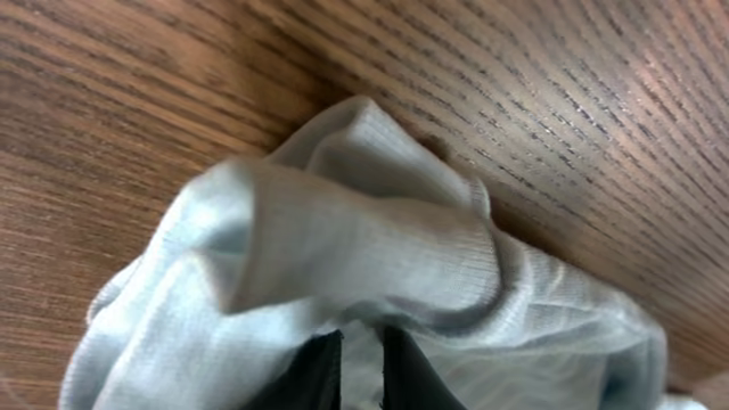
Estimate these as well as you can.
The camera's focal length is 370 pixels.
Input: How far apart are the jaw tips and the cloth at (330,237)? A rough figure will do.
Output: About 4 cm
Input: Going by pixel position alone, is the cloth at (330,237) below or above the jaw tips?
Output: Above
